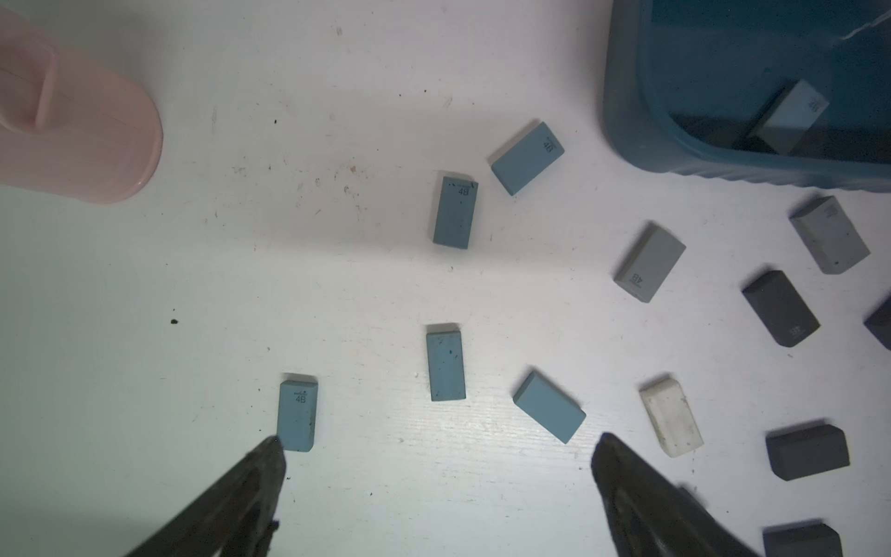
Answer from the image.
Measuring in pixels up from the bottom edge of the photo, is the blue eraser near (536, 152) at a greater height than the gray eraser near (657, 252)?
Yes.

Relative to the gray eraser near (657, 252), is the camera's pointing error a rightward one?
No.

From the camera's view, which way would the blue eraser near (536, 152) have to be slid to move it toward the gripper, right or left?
Left.

